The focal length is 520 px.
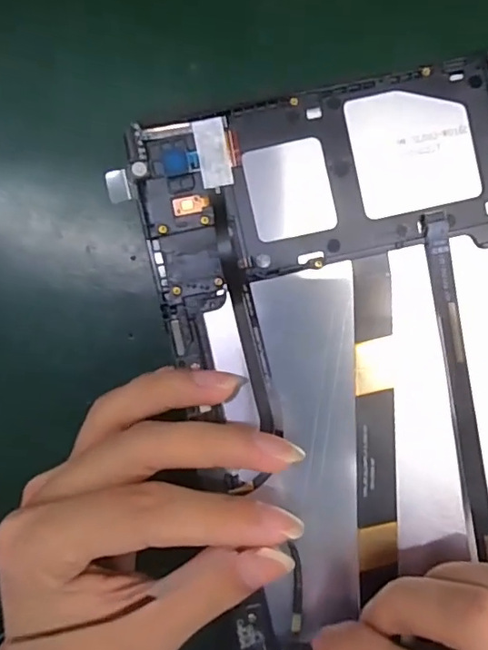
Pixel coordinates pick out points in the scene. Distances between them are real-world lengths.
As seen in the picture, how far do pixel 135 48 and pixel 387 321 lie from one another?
0.16 m

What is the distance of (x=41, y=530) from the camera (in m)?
0.15

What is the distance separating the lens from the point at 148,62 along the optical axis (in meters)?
0.23

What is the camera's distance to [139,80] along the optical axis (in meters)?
0.23

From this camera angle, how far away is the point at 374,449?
17.9 cm

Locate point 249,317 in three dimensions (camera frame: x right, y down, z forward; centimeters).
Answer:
(0.2, -0.3, 18.0)

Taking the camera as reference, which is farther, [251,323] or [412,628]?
[251,323]

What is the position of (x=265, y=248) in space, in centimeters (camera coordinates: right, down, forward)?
(0.8, -2.7, 17.9)

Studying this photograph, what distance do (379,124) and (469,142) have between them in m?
0.03

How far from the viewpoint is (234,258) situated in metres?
0.17

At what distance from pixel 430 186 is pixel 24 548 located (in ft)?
0.56

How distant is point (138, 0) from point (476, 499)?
239 mm

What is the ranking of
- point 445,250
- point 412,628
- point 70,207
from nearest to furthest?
point 412,628
point 445,250
point 70,207

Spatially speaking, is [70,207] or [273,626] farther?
[70,207]

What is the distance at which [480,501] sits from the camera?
0.17 meters

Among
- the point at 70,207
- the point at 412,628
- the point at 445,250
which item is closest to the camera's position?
the point at 412,628

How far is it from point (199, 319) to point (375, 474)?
8.2cm

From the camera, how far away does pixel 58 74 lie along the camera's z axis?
22.6 centimetres

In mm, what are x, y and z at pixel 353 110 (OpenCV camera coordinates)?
(38, -74, 177)

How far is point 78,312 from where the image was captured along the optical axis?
0.760 feet

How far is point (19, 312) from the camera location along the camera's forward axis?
23.2 centimetres

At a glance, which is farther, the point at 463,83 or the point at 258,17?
the point at 258,17

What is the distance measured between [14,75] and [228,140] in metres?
0.11
